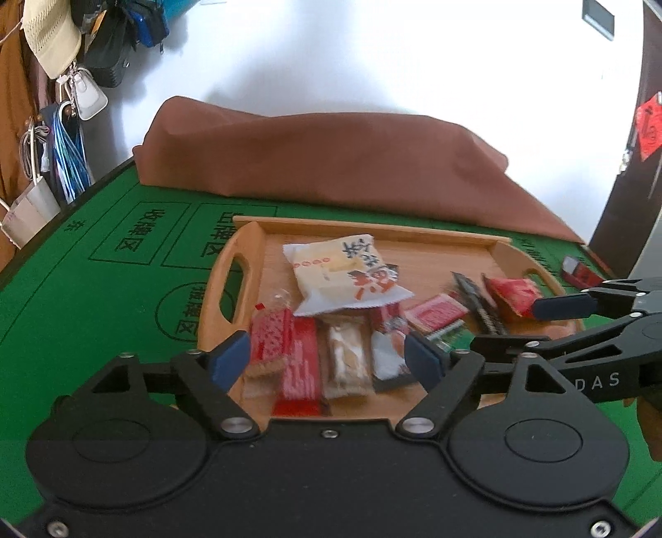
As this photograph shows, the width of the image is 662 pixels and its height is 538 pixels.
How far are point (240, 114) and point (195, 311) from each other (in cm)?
50.4

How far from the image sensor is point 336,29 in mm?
691

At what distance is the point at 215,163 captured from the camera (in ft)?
1.41

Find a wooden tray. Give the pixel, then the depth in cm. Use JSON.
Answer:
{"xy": [244, 265], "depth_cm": 28.9}

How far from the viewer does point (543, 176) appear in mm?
944

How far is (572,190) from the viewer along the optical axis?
971 mm

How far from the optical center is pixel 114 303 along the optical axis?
250 millimetres

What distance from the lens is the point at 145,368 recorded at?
0.08m

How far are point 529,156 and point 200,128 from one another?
106.3 centimetres

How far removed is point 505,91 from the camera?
0.78 meters

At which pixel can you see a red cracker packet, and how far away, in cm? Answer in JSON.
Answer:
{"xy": [269, 339], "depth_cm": 21.7}

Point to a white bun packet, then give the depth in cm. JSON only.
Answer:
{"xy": [342, 277], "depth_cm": 25.4}

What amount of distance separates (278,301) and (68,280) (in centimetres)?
26.0

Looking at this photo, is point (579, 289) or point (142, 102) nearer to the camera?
point (579, 289)

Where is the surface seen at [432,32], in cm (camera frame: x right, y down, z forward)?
(30.3, -67.0, 68.4)

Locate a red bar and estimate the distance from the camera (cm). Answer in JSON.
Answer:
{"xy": [299, 368], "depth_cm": 19.9}

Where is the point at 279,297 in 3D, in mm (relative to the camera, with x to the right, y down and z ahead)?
(-41, 30, 251)

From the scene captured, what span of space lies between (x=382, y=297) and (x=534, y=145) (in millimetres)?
1049

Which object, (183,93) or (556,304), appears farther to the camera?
(183,93)

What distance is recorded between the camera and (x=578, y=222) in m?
1.06

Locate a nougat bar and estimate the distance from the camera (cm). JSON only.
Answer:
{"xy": [346, 360], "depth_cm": 20.9}

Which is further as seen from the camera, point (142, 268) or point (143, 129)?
point (143, 129)

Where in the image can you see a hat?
[49,42]
